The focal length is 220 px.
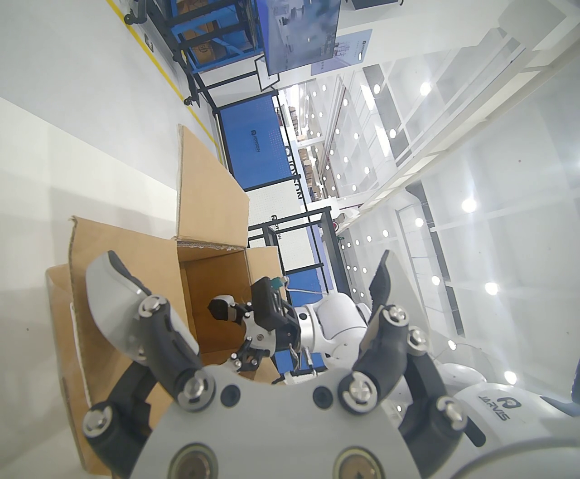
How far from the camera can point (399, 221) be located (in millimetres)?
5229

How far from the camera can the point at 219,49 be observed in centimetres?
254.5

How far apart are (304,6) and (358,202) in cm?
429.3

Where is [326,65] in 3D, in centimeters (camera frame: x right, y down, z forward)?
(70.4, -255.3, 300.9)

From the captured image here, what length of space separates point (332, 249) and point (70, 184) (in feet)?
3.289

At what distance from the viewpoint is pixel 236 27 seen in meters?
2.011

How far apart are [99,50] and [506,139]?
17.262 feet

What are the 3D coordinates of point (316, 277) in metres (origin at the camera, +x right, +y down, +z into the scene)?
(0.550, 0.482, 3.039)

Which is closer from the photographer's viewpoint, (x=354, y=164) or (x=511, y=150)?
(x=511, y=150)

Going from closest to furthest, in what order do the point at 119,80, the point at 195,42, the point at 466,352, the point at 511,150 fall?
1. the point at 119,80
2. the point at 195,42
3. the point at 511,150
4. the point at 466,352

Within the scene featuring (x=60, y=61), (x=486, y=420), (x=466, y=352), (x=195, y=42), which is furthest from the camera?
(x=466, y=352)

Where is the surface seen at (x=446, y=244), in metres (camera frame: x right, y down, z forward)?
(3.510, 0.019, 4.367)

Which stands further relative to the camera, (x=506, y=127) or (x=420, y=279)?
(x=420, y=279)

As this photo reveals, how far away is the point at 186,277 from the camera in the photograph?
0.478 m

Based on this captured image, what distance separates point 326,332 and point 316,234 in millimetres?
2841

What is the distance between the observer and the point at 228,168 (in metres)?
3.360

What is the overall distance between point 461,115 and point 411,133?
970 millimetres

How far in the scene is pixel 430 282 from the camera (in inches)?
186.88

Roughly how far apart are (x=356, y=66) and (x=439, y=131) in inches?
74.84

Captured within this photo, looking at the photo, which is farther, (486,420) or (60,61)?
(60,61)

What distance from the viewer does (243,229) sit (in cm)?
43.5

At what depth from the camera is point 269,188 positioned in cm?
326.8

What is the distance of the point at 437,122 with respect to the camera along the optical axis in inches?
148.73
